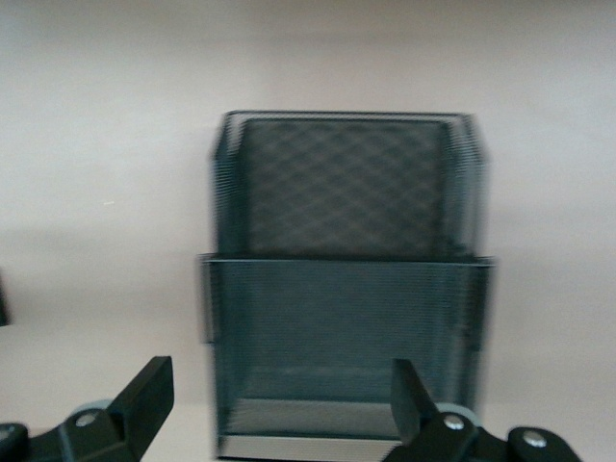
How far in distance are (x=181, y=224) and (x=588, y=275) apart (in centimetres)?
51.3

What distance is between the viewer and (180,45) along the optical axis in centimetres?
43.4

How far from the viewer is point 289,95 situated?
43.9 cm

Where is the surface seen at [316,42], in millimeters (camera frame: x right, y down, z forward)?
(7, -219, 427)

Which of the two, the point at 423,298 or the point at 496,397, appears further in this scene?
the point at 496,397

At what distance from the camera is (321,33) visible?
425 millimetres

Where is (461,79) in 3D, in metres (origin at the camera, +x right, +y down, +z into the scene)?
(0.175, -0.177, 0.427)

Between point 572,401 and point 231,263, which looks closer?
point 231,263

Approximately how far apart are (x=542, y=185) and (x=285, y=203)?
1.018ft

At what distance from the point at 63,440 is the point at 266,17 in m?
0.445

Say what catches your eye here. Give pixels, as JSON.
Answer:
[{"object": "black mesh basket", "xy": [346, 289]}]

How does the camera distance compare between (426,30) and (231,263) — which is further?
(426,30)

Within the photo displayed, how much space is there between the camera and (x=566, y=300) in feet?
1.526

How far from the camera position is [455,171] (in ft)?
1.332

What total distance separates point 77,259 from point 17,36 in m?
0.275

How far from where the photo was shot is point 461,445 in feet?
0.312

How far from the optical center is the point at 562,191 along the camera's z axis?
0.443 m

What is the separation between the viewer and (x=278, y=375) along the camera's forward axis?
0.474m
